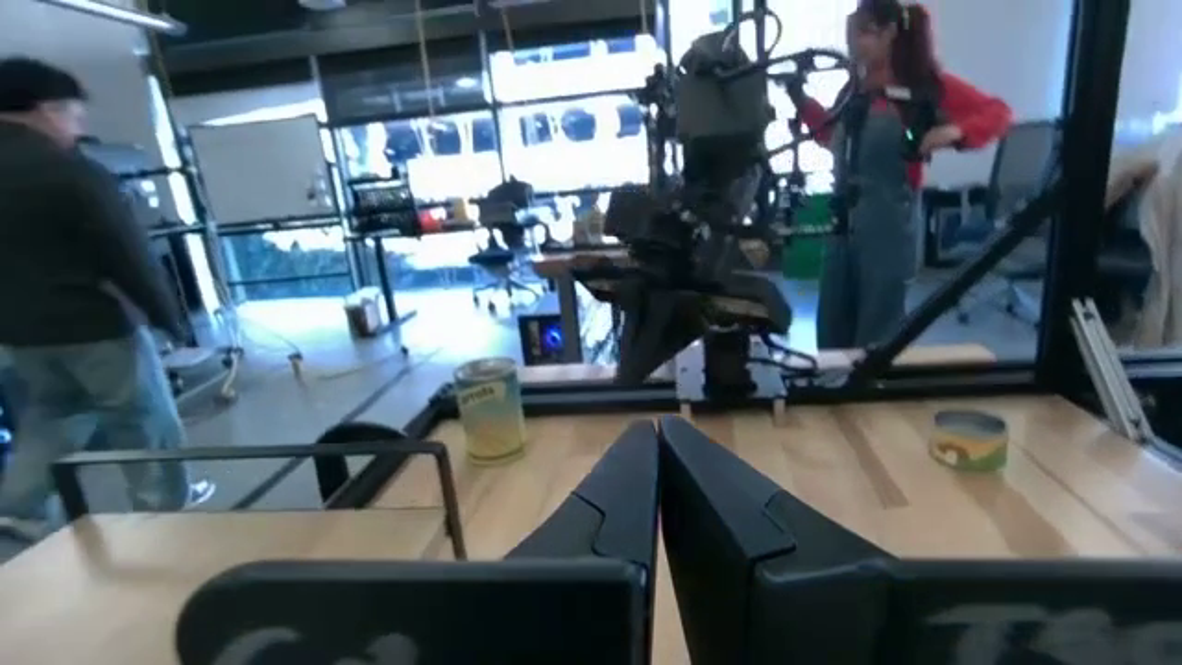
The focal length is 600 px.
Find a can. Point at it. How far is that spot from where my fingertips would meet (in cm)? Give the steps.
Where the fingertips would meet: pixel (652, 442), depth: about 11.0 cm
Can: pixel (486, 377), depth: about 61.4 cm
Ahead = object depth - fingertip depth = 61.4 - 11.0 = 50.4 cm
Right of the fingertips: about -12.3 cm
Down from the fingertips: about 2.1 cm
Straight-line distance = sqrt(ahead^2 + right^2 + down^2) = sqrt(50.4^2 + (-12.3)^2 + 2.1^2) = 51.9 cm
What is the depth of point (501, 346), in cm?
362.0
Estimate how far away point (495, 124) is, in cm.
391.8
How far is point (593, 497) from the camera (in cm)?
7.2
